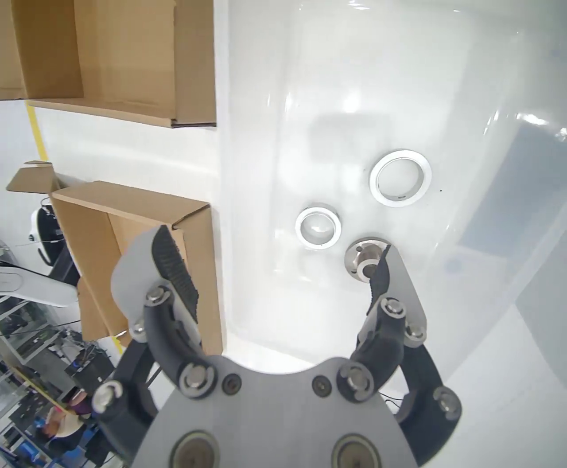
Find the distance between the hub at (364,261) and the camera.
In camera coordinates, the hub at (364,261) has a depth of 21.5 centimeters.
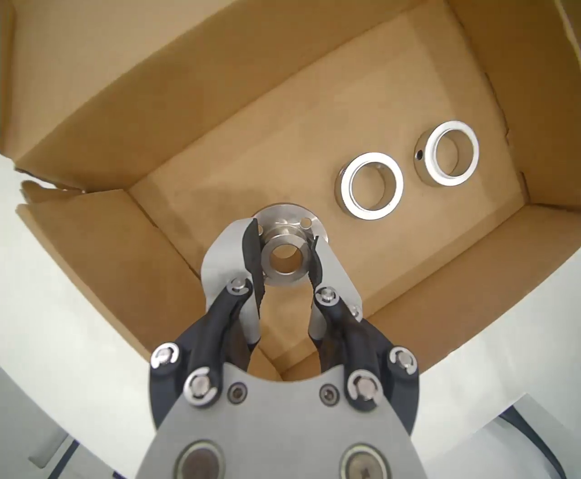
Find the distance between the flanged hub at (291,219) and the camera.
In camera coordinates, the flanged hub at (291,219) has a depth of 13.1 centimeters.
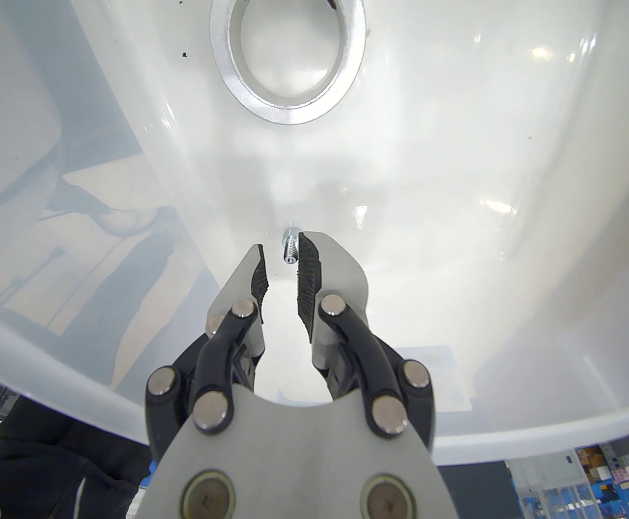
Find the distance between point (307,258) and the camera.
In camera coordinates, point (307,258) has a depth of 11.3 centimeters.
